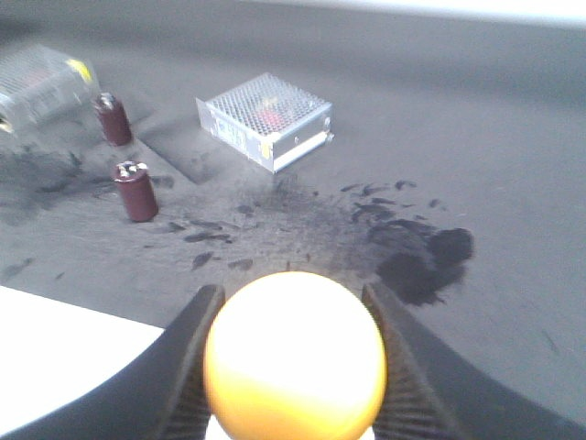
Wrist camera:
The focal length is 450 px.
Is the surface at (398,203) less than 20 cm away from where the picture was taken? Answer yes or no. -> no
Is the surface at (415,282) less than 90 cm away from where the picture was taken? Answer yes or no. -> yes
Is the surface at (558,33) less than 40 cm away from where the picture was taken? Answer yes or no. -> no
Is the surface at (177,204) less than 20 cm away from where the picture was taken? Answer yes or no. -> no
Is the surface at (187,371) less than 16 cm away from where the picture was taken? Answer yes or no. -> yes
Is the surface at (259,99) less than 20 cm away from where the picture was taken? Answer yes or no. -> no
